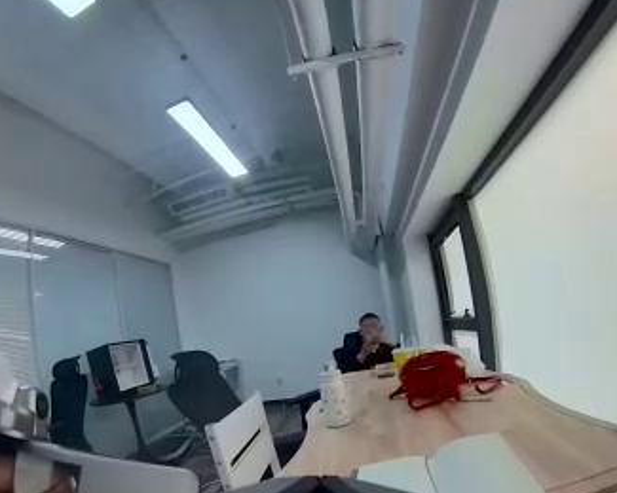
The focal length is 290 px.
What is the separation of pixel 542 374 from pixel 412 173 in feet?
5.048

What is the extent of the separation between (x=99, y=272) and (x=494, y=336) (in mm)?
3767

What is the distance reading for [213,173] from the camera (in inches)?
144.92

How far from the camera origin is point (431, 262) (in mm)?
2653

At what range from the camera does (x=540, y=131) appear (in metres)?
1.018

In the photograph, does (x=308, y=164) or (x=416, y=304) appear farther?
(x=308, y=164)

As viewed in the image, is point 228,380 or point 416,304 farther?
point 228,380

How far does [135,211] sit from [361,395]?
12.569 feet

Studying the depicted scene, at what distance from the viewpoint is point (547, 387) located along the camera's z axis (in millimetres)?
1012

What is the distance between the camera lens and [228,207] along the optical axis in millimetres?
3891

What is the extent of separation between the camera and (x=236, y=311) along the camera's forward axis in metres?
3.953

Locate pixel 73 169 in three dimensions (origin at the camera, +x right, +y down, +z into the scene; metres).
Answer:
(-2.533, -0.993, 2.758)

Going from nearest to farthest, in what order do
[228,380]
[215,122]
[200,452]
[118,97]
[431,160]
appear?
[431,160] < [200,452] < [118,97] < [215,122] < [228,380]

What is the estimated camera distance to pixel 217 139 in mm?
2534

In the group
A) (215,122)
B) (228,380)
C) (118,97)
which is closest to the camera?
(118,97)

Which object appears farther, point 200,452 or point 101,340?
point 101,340

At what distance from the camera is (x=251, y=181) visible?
3.905 metres

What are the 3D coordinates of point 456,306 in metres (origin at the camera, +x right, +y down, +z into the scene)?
(1.321, 0.478, 2.332)

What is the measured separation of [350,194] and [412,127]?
2.550 feet

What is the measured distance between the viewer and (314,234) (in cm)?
403.1

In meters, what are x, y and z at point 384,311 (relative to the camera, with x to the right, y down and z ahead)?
(0.980, 0.812, 3.531)

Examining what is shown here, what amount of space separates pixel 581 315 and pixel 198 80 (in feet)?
10.134

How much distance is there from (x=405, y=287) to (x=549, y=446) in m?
2.588
